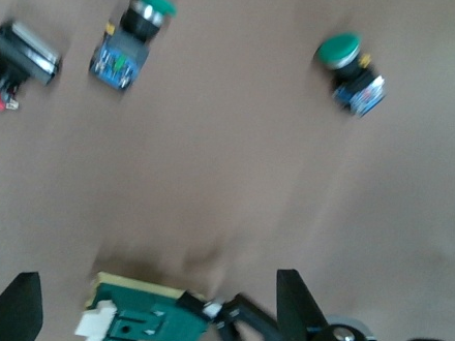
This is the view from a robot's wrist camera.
I want to know how far the load switch at x=147, y=321 is from the camera.
36.6 cm
Do we move right or left to line up with the load switch at x=147, y=321?
left
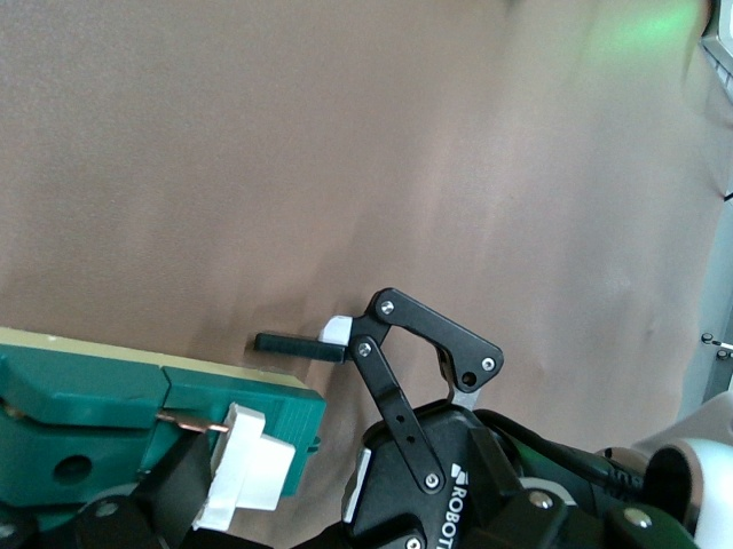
I want to know how far the switch at x=104, y=418 is from the camera.
12.2 cm
Do we move right or left to line up with the switch at x=104, y=418?
left
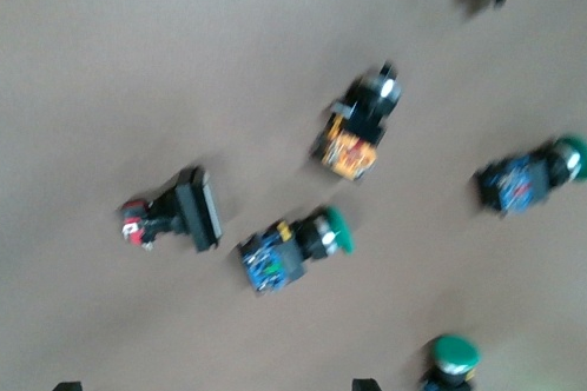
I want to know how far the switch at x=278, y=258 is from the camera.
32.1 cm
Do we move right or left to line up with the switch at x=278, y=258?
right
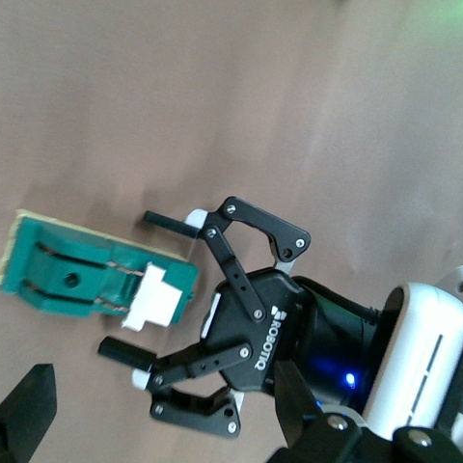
I want to know how far the load switch at x=68, y=273 is from the camera.
19.7 cm
Do we move right or left to line up with the load switch at x=68, y=273?
left
